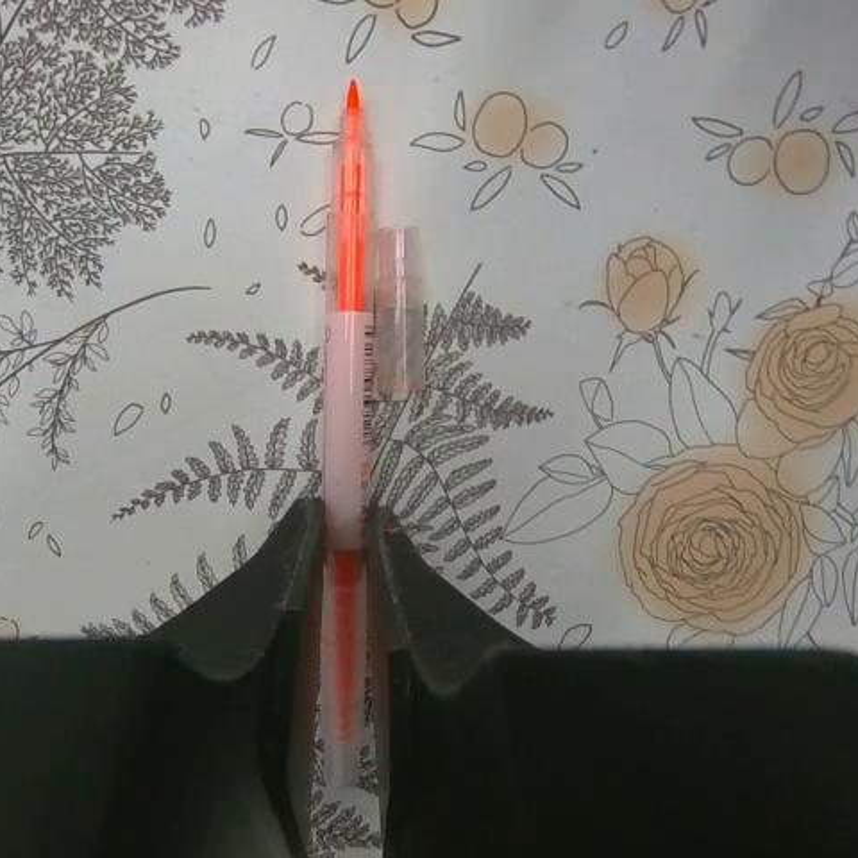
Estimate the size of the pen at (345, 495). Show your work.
True size: about 15.3 cm
Endpoints: (340, 783), (354, 81)
Apparent size = sqrt((354 - 340)^2 + (783 - 81)^2) = 702 px
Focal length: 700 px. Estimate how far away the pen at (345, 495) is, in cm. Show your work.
Depth = focal length * true size / apparent size = 700 * 15.3 / 702 = 15.3 cm
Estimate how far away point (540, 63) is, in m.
0.14
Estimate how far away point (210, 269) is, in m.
0.15
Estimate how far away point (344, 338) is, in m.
0.14
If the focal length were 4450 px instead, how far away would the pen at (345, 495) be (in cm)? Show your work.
Depth = focal length * true size / apparent size = 4450 * 15.3 / 702 = 97.0 cm
